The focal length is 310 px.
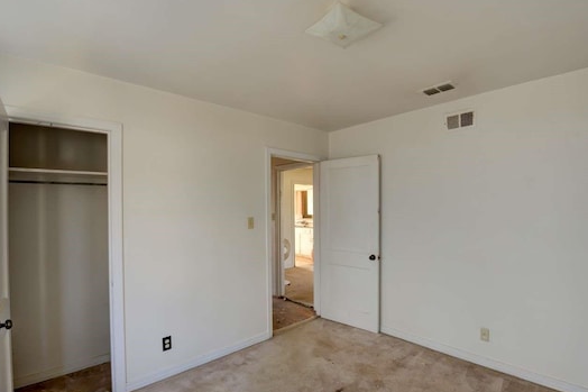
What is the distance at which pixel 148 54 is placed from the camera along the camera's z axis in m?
2.17

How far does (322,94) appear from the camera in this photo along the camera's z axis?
284 cm

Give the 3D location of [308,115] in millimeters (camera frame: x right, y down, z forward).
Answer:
(168, -890, 3472)

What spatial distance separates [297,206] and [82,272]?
7164 mm

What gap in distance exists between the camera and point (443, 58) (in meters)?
2.15

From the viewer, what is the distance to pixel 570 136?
2.30 meters

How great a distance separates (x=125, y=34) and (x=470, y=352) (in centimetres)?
371

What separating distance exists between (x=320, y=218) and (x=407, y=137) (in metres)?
1.52

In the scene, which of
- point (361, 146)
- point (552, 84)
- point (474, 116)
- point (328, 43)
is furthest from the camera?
point (361, 146)

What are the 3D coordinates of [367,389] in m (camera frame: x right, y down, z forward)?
(0.60, 1.57, 2.42)

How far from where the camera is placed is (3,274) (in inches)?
75.6

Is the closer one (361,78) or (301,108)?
(361,78)

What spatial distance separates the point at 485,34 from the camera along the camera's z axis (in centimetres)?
183

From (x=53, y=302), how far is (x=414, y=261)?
3458 mm

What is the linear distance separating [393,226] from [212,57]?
97.1 inches

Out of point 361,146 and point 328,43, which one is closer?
point 328,43

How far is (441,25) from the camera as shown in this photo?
1756 millimetres

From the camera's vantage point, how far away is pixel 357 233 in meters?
3.69

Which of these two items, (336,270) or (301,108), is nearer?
(301,108)

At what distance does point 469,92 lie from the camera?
2.75 metres

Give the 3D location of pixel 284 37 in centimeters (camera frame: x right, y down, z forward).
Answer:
(-5, -95, 192)

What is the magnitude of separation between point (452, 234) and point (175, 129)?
9.19 ft

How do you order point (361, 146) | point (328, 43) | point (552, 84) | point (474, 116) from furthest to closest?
point (361, 146), point (474, 116), point (552, 84), point (328, 43)
